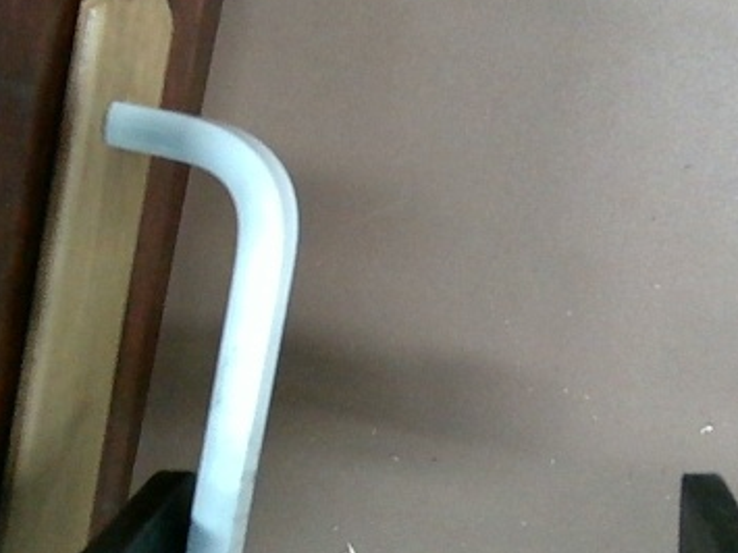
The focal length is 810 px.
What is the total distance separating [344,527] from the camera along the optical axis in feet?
0.992

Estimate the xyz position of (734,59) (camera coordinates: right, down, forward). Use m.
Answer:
(0.122, -0.073, 0.251)

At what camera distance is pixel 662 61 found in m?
0.256

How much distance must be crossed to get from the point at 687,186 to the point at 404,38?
0.358ft

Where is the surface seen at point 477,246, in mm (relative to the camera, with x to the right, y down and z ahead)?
(38, -11, 278)

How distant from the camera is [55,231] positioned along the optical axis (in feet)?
0.471

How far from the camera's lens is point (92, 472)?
0.170 m

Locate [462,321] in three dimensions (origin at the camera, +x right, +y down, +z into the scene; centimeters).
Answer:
(3.3, 1.5, 28.3)

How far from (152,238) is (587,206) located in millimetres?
143

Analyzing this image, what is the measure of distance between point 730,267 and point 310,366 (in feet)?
0.495

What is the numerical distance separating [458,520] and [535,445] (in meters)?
0.039

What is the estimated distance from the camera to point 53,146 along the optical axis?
0.466 feet

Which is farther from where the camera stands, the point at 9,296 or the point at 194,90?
the point at 194,90

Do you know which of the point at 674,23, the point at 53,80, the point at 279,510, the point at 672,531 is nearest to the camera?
the point at 53,80

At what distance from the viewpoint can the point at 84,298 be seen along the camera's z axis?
0.152 metres

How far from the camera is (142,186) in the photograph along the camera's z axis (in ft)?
0.520

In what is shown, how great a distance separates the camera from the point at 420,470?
293 millimetres

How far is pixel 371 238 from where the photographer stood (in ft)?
0.935

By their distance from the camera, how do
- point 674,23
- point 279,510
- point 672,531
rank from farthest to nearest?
point 279,510, point 672,531, point 674,23

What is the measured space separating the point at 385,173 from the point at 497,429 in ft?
0.322

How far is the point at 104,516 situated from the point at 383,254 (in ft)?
0.404

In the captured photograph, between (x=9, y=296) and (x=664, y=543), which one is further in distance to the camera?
(x=664, y=543)
